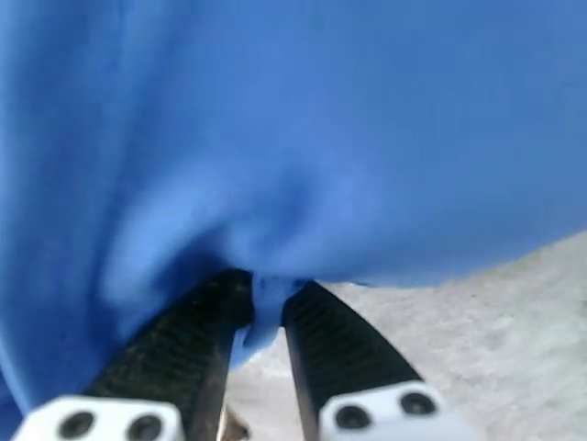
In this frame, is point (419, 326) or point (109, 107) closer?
point (109, 107)

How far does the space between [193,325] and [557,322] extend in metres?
0.094

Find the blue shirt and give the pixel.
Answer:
(293, 139)

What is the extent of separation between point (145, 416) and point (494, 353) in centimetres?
10.3

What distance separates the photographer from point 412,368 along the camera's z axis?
8.7 cm

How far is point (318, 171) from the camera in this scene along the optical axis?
0.107 meters

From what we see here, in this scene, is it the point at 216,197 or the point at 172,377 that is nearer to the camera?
the point at 172,377

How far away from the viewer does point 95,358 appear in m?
0.117

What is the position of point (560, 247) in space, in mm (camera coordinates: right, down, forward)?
(60, 7, 92)

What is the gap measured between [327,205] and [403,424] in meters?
0.054

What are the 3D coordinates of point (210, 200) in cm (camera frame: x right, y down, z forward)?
(-2.1, -0.4, 11.1)

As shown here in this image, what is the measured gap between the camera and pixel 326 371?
0.089 metres

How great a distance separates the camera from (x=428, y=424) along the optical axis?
7.2cm

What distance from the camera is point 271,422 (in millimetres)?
219

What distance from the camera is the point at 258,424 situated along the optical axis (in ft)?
0.742

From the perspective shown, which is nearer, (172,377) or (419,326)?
(172,377)

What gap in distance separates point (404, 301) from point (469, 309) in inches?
0.68

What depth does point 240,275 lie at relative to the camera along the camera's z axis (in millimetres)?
118
